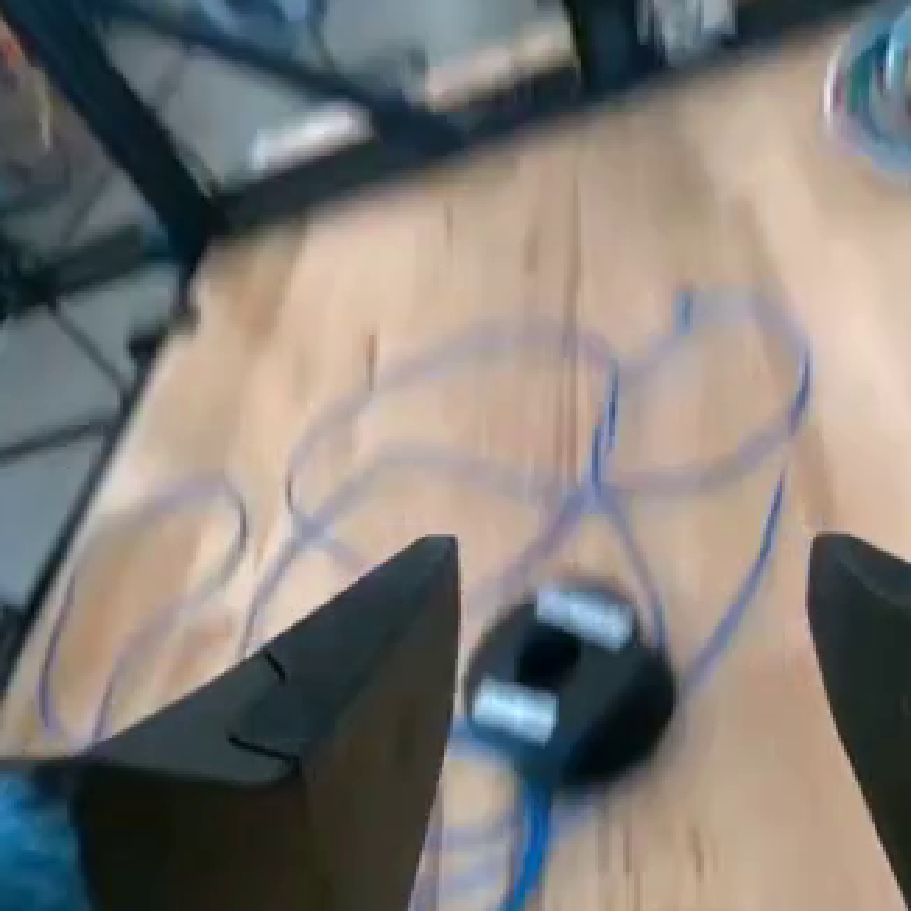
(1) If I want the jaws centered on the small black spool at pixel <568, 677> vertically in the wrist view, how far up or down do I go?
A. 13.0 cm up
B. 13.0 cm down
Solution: B
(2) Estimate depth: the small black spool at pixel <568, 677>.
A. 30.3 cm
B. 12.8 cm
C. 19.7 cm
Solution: A
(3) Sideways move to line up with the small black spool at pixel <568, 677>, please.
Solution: 0.7 cm left
